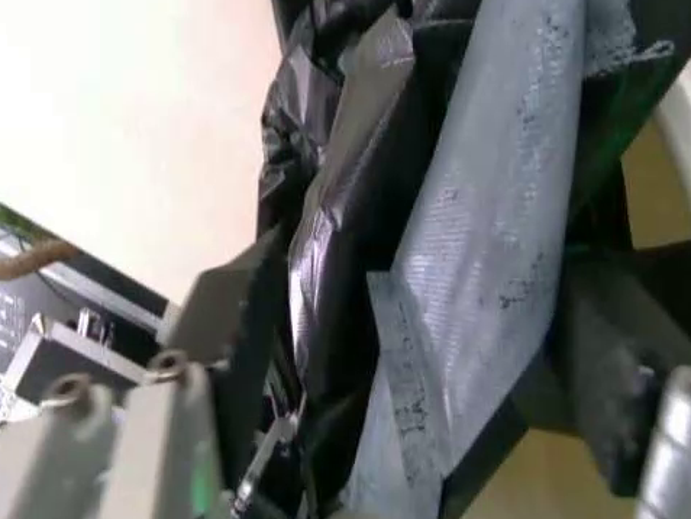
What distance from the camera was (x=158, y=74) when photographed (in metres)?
0.522

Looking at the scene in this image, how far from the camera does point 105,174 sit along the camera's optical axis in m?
0.631

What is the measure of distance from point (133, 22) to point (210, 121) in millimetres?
108

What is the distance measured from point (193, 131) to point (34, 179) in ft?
0.918

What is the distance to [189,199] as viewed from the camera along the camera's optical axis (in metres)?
0.628

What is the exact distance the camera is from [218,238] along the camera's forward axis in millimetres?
665

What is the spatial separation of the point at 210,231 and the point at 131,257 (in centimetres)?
16.0

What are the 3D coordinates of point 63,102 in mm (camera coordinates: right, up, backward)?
(-345, 144, -571)

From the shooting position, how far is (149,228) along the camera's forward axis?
68.0cm

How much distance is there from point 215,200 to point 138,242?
0.548 feet

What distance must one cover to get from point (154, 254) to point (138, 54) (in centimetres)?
26.7

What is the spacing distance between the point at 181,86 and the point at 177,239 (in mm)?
209

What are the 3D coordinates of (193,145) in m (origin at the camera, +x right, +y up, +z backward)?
(-0.186, 0.104, -0.574)

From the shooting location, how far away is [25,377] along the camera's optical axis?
95.9cm

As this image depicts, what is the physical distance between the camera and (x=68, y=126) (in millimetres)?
593

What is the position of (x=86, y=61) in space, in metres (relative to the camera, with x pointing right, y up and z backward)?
(-0.294, 0.168, -0.530)

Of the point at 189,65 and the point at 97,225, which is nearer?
the point at 189,65

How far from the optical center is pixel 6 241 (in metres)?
1.049

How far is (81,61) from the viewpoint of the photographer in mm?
532
